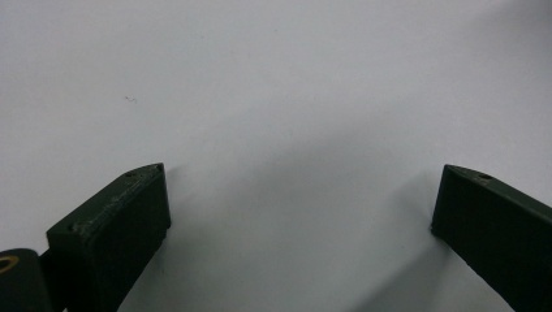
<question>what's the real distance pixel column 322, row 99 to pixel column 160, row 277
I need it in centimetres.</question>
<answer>It's about 9.5 cm.</answer>
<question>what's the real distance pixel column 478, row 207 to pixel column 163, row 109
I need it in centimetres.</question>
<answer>It's about 12.1 cm.</answer>
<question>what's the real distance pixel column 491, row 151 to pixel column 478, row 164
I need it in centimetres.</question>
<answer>It's about 0.9 cm.</answer>
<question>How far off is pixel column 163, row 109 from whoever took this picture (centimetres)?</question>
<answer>Somewhere near 12.6 cm.</answer>
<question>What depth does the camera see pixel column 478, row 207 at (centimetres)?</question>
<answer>The depth is 7.3 cm.</answer>
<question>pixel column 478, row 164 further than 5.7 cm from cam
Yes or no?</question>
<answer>yes</answer>
